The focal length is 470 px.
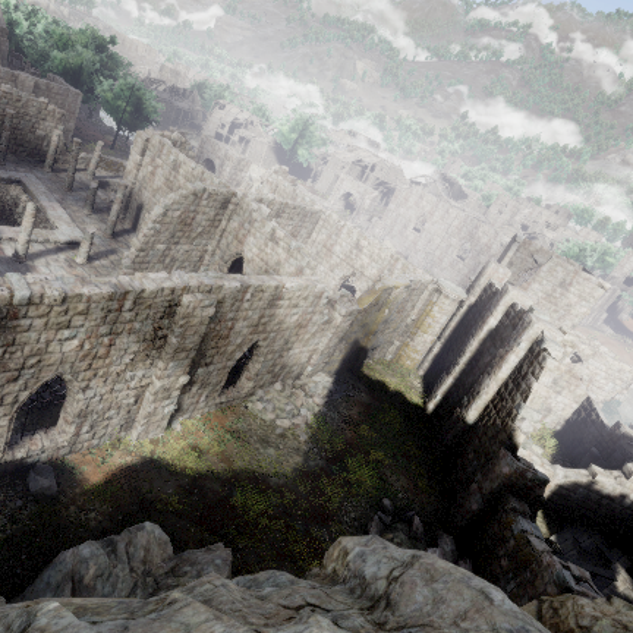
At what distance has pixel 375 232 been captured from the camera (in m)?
74.8

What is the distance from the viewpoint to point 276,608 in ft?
18.3

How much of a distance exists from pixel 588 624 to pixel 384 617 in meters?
4.20

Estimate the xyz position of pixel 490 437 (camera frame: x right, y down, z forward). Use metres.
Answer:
(7.25, 5.07, 21.06)

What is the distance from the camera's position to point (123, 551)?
11.4m

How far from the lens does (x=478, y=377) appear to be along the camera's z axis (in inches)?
976

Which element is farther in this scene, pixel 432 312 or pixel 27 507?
pixel 432 312

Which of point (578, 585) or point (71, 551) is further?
point (578, 585)

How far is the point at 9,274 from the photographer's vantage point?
1048 centimetres

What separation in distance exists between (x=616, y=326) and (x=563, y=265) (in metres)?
54.5

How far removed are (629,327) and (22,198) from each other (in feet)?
288

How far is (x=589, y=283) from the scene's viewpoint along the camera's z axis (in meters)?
34.2

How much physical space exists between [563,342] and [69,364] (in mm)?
19682

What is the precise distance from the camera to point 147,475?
15.8 m

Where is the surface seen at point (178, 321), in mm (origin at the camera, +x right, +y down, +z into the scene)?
(-4478, 144, 14683)

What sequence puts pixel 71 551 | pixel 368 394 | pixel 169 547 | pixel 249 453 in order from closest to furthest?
pixel 71 551 < pixel 169 547 < pixel 249 453 < pixel 368 394

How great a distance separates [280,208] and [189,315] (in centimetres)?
1757

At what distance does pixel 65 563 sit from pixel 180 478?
5.59 metres

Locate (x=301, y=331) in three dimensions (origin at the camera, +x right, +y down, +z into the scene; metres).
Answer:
(-0.79, 0.66, 21.66)

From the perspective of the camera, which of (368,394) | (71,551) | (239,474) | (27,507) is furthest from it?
(368,394)

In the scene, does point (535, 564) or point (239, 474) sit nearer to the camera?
point (535, 564)

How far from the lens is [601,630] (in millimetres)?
7784

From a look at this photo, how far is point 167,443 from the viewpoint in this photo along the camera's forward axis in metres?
17.5
